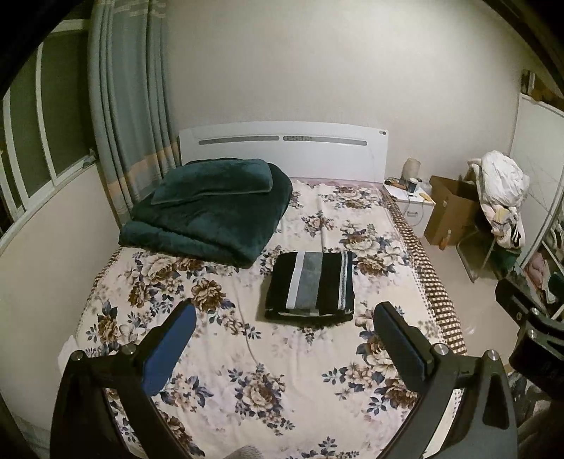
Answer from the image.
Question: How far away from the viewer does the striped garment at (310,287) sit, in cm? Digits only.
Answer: 66

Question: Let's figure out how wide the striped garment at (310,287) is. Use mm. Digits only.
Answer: 272

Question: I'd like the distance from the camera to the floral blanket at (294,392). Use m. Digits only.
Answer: 0.50

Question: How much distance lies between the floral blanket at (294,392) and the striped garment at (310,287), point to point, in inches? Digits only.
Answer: 13

